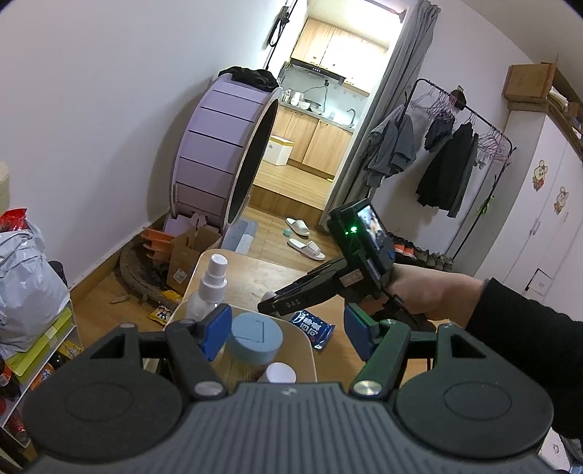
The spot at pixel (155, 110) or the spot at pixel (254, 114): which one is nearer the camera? the spot at pixel (155, 110)
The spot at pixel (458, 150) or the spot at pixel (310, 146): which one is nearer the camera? the spot at pixel (458, 150)
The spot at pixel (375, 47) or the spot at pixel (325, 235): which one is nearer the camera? the spot at pixel (325, 235)
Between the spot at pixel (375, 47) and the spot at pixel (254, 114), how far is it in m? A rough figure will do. roughly 3.2 m
